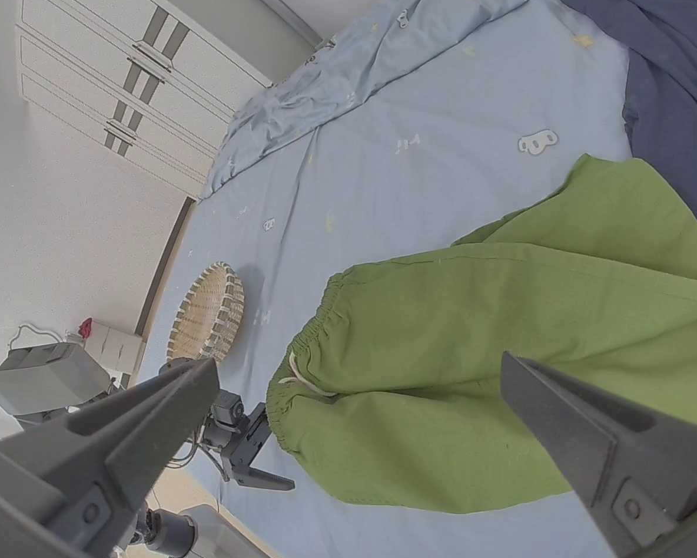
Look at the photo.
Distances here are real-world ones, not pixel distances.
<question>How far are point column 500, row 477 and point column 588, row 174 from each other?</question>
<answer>0.298 meters</answer>
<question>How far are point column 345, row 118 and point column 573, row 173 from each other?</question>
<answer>0.547 meters</answer>
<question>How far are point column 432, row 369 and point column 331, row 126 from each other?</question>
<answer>0.640 meters</answer>
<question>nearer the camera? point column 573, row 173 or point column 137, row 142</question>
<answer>point column 573, row 173</answer>
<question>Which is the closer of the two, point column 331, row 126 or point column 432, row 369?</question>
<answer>point column 432, row 369</answer>
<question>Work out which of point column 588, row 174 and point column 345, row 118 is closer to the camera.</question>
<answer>point column 588, row 174</answer>
